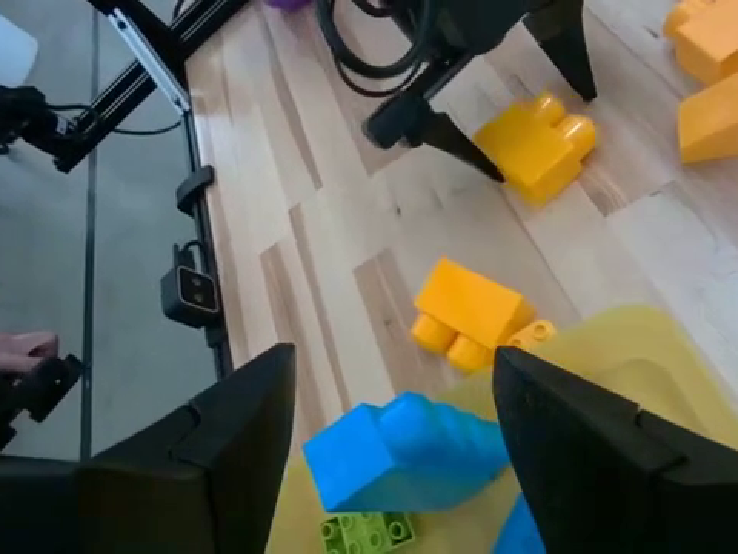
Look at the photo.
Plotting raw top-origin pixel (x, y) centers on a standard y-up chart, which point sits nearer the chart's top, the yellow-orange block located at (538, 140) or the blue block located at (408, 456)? the blue block
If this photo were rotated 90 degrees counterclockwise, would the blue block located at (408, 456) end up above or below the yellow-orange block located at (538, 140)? below
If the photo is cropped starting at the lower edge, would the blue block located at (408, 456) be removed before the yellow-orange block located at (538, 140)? yes
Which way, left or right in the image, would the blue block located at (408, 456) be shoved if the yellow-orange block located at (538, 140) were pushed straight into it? left
